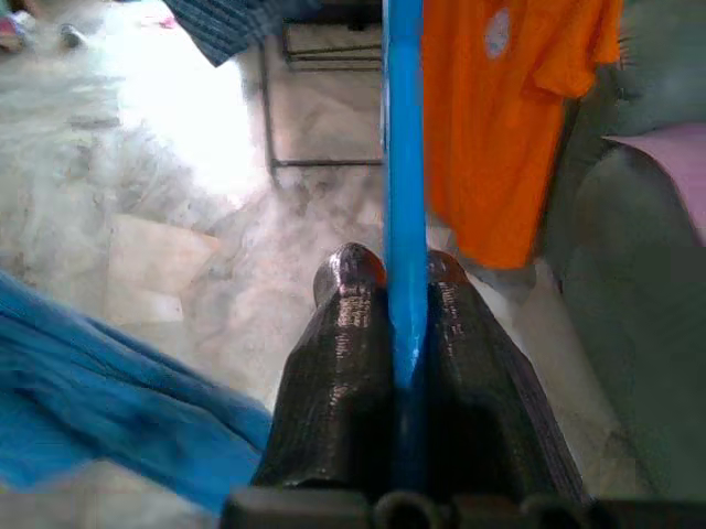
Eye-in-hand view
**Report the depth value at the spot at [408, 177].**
80 mm

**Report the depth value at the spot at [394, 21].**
92 mm

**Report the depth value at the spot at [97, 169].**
1318 mm

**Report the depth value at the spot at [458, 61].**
818 mm

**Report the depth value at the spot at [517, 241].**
861 mm

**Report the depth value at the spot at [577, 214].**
819 mm

